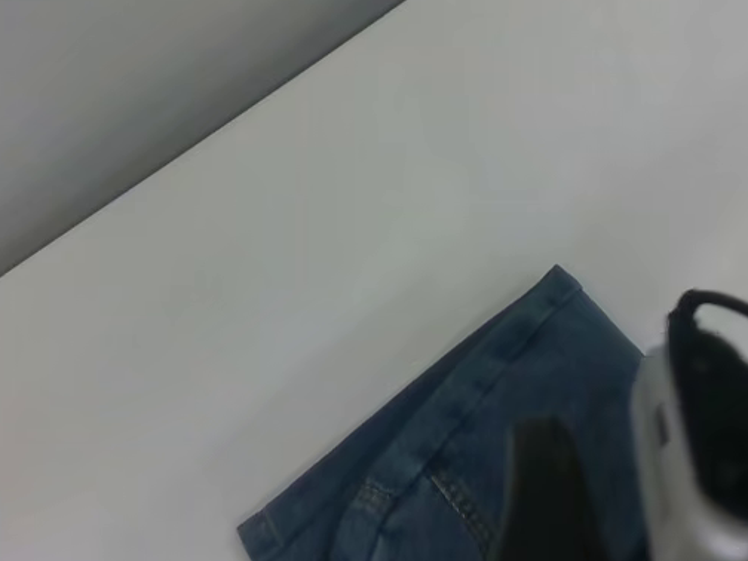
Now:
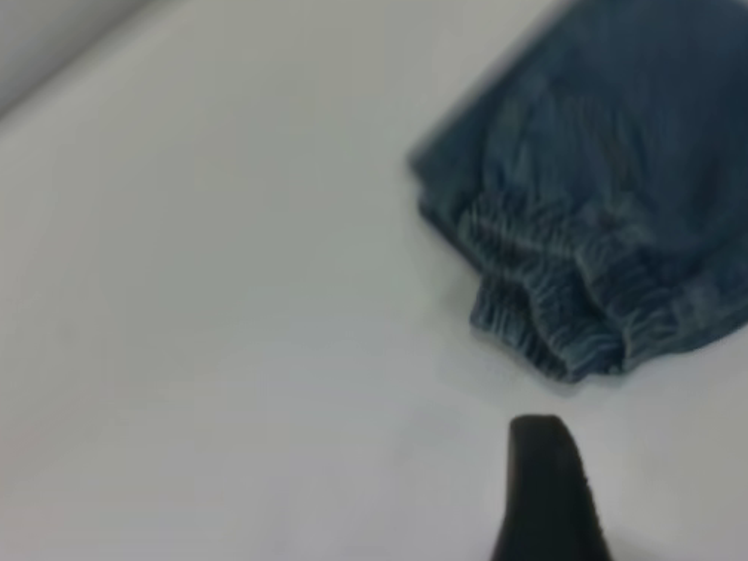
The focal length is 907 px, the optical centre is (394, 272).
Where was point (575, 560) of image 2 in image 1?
on the gripper
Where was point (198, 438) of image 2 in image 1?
out of view
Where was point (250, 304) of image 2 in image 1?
out of view
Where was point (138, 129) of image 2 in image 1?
out of view
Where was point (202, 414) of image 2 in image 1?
out of view
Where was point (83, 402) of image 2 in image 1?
out of view
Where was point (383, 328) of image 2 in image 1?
out of view
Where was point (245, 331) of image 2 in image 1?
out of view
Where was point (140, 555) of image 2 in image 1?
out of view
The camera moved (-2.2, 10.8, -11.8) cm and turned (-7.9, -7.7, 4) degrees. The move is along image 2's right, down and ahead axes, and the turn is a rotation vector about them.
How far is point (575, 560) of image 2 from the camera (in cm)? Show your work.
In image 1: it moves with the camera, so can't triangulate
Depth ≈ 9.1 cm
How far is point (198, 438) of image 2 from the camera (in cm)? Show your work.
In image 1: out of view, so can't triangulate
Depth ≈ 48.6 cm
